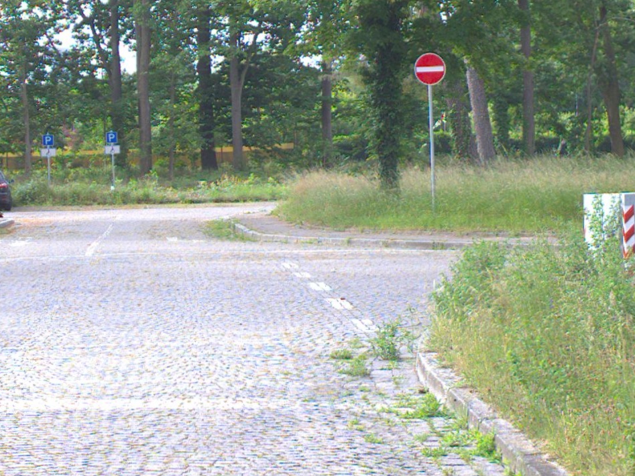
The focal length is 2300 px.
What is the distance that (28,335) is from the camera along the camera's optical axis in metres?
19.4

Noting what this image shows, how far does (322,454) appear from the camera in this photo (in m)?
11.8

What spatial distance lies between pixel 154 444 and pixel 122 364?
4636 millimetres

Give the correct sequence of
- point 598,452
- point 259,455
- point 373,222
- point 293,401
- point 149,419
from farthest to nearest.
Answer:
point 373,222
point 293,401
point 149,419
point 259,455
point 598,452

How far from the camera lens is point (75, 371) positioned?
53.2 ft

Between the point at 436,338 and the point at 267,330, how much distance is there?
5.95ft

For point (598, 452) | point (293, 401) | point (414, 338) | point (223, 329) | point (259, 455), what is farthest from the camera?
point (223, 329)

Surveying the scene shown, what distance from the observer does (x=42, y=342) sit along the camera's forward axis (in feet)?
61.4

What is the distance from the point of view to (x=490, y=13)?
46.6 metres

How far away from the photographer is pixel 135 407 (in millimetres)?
13968

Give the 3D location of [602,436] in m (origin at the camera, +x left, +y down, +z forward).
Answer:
(-1.38, 0.96, 11.20)

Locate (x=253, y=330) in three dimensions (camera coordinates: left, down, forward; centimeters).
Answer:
(56, 79, 1985)

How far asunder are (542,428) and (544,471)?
1.00 metres

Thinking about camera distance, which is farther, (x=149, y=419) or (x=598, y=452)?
(x=149, y=419)

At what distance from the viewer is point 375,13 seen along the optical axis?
159 feet

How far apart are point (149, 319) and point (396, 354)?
436cm

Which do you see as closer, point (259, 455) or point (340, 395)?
point (259, 455)

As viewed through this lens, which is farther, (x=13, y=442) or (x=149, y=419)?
(x=149, y=419)

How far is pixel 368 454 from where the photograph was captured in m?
11.8

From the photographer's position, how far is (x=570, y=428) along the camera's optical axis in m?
11.5

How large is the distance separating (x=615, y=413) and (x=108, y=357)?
269 inches

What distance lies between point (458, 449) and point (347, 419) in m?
1.25

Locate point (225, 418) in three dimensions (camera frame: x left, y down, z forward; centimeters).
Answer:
(53, 104, 1335)
